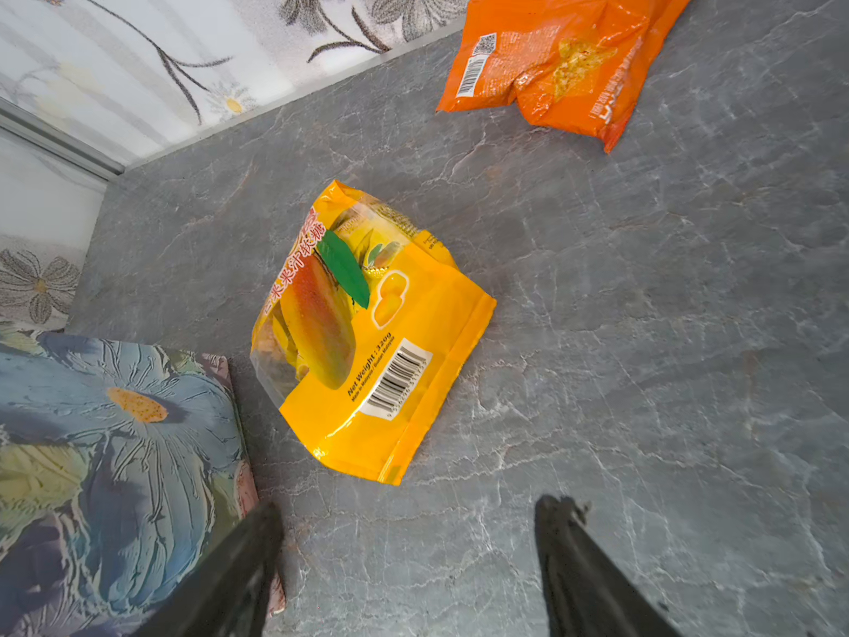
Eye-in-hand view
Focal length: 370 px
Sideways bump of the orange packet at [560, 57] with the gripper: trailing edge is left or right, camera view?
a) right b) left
b
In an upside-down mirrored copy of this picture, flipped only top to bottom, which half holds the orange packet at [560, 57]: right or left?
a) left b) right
b
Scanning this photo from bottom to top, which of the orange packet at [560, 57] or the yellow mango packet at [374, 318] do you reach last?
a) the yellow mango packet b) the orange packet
b
